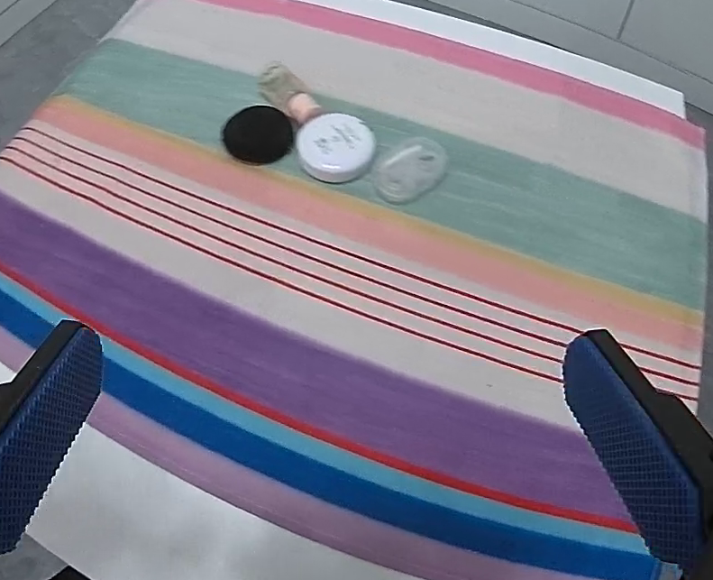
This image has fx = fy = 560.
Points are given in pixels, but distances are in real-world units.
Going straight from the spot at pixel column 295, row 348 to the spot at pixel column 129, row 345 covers 10.6 cm.
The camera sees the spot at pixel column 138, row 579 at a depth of 27.2 cm.
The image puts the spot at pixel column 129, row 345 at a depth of 33.4 cm.
